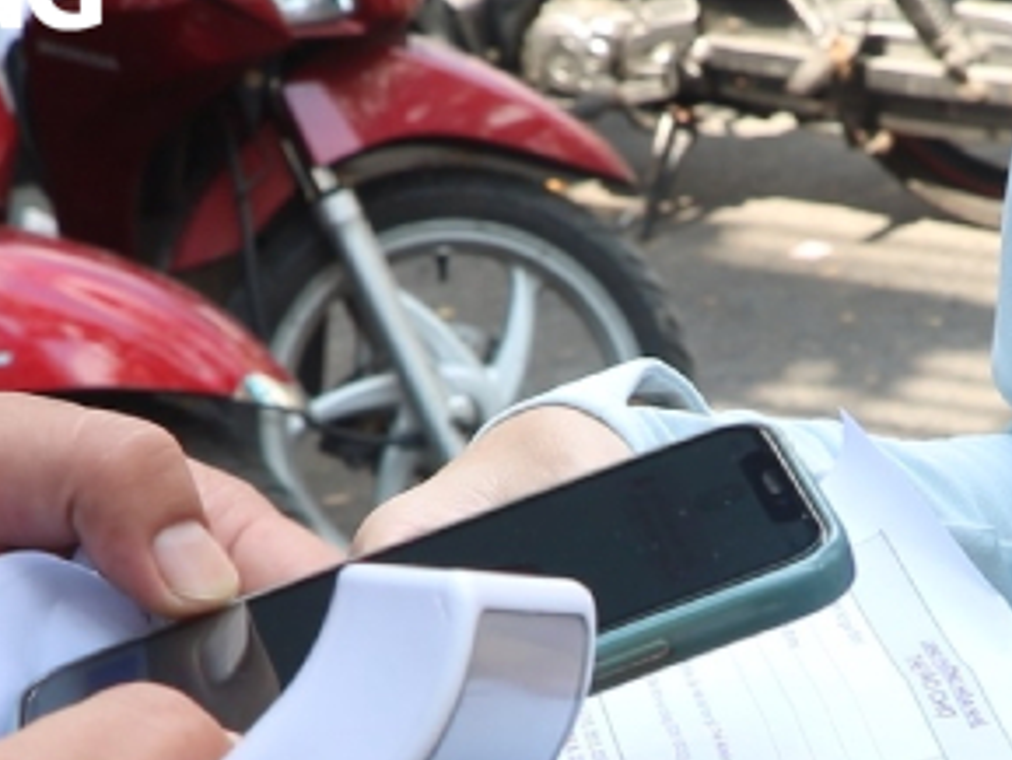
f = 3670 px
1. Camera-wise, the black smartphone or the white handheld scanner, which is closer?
The white handheld scanner
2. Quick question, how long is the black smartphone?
144 mm
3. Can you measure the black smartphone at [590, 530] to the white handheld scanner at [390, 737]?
108 mm
